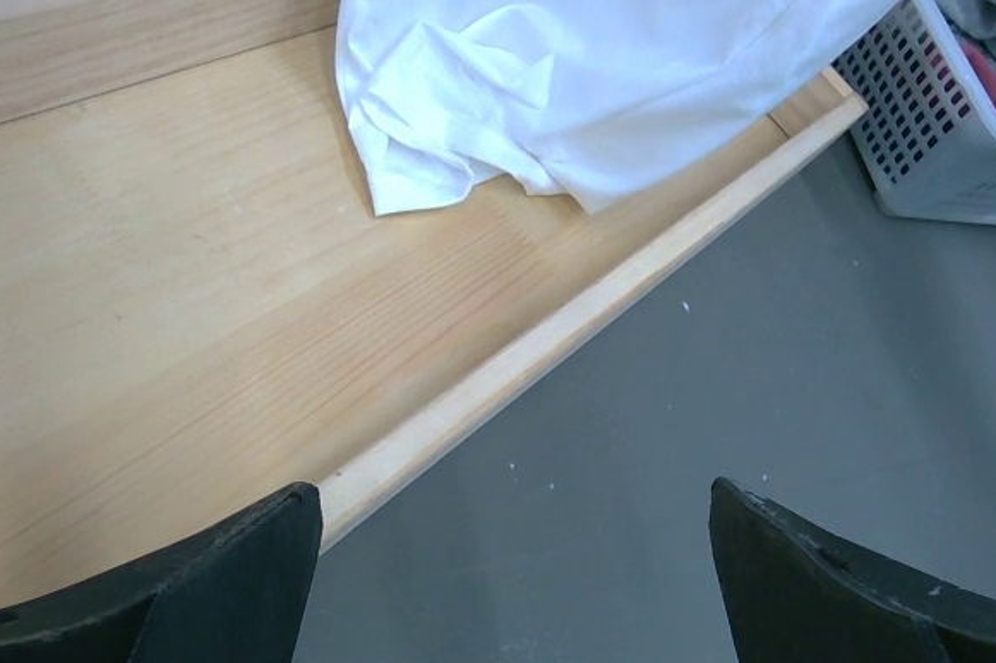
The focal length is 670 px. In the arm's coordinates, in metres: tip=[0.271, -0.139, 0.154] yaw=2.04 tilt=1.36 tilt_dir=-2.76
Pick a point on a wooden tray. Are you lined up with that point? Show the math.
Wooden tray: pixel (192, 328)
Where the gripper would land, going straight down: (384, 605)
Gap right in the image ≈ -0.090 m
Gap up in the image ≈ 0.102 m
Image right, in the arm's axes = (cos(yaw), sin(yaw)) = (cos(2.04), sin(2.04)) = (-0.452, 0.892)
Image up, in the arm's axes = (-sin(yaw), cos(yaw)) = (-0.892, -0.452)
Move = gap right * image right + gap up * image up = -0.090 * (-0.452, 0.892) + 0.102 * (-0.892, -0.452) = (-0.050, -0.126) m
New position = tip + move = (0.271, -0.139) + (-0.050, -0.126) = (0.221, -0.265) m
Distance to move = sqrt((-0.050)^2 + (-0.126)^2) = 0.136 m
Lined up (within 0.02 m)? 0.136 >= 0.02, so no
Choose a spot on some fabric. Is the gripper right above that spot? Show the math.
Fabric: pixel (588, 100)
Where the gripper would land, going straight down: (384, 605)
Gap right in the image ≈ 0.057 m
Gap up in the image ≈ 0.213 m
Image right, in the arm's axes = (cos(yaw), sin(yaw)) = (cos(2.04), sin(2.04)) = (-0.452, 0.892)
Image up, in the arm's axes = (-sin(yaw), cos(yaw)) = (-0.892, -0.452)
Move = gap right * image right + gap up * image up = 0.057 * (-0.452, 0.892) + 0.213 * (-0.892, -0.452) = (-0.216, -0.045) m
New position = tip + move = (0.271, -0.139) + (-0.216, -0.045) = (0.055, -0.184) m
Distance to move = sqrt((-0.216)^2 + (-0.045)^2) = 0.221 m
Lined up (within 0.02 m)? 0.221 >= 0.02, so no
